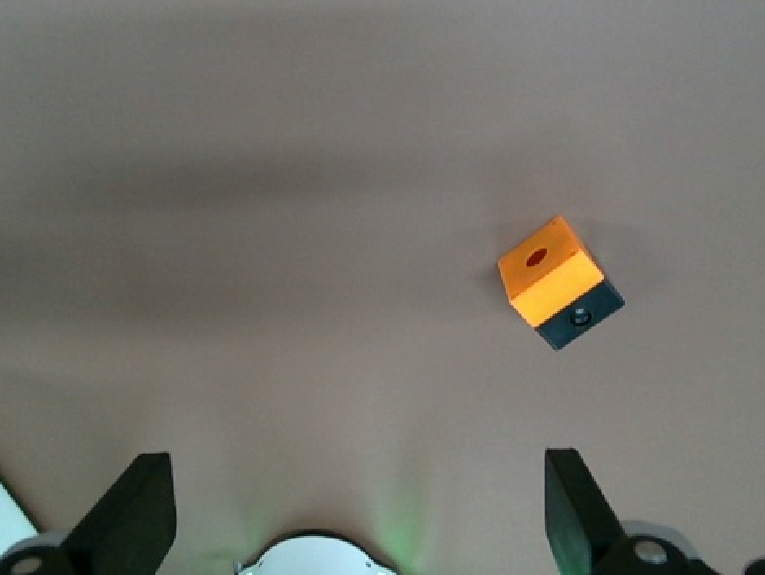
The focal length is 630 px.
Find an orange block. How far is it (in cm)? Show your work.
Position in the image: (550, 267)
Edge pixels: (509, 299), (584, 246)
Apparent size = √((584 − 509)² + (299 − 246)²) = 92 px
True size ≈ 7.3 cm
Distance from the camera = focal length × true size ÷ apparent size = 630 × 7.3 ÷ 92 = 50.0 cm
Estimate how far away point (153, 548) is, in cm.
13.6
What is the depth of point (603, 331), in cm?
60.8
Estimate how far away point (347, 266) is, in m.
0.579
